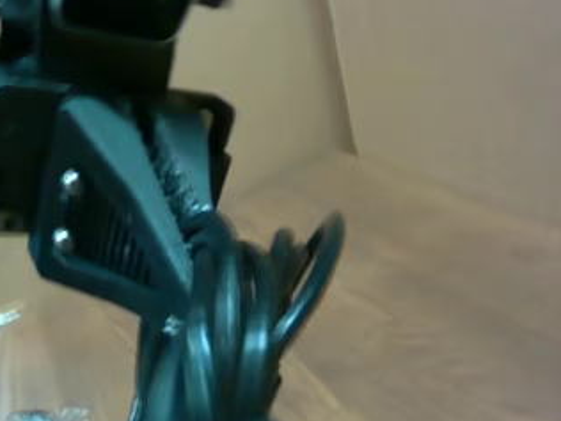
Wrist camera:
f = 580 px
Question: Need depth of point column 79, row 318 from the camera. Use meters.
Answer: Its depth is about 0.903 meters.

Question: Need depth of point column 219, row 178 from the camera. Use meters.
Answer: Its depth is about 0.229 meters.

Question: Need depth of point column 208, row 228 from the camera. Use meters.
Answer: Its depth is about 0.150 meters.

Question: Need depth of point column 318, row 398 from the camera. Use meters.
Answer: Its depth is about 0.642 meters.

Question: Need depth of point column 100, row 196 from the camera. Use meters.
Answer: Its depth is about 0.170 meters.

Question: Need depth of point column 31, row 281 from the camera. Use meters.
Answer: Its depth is about 0.974 meters.

